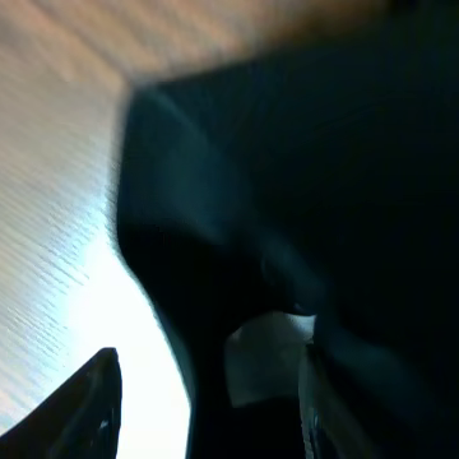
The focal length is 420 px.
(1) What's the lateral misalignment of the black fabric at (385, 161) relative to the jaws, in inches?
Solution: 2.5in to the right.
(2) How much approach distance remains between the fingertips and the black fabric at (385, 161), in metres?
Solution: Roughly 0.073m.
